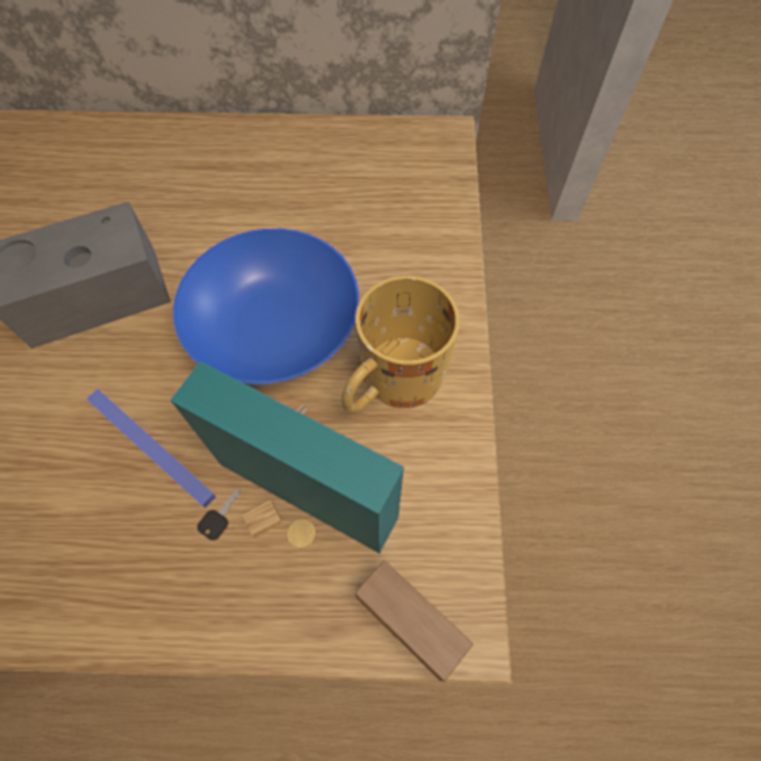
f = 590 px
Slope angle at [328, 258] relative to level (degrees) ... 57 degrees
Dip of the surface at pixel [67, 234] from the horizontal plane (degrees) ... 0 degrees
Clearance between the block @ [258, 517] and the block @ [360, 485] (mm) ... 7 mm
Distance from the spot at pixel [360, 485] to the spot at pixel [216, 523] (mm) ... 197 mm
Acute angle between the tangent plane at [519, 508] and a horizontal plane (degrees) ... 0 degrees
